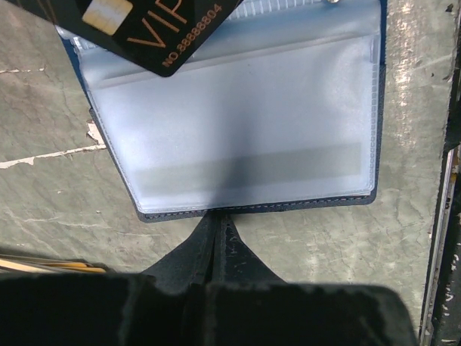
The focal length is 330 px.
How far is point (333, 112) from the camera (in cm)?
10.6
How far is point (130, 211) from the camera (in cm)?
15.5
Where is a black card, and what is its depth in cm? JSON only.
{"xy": [152, 29], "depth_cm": 8.4}
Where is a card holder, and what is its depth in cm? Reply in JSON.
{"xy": [245, 135], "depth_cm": 11.4}
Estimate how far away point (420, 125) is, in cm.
11.7
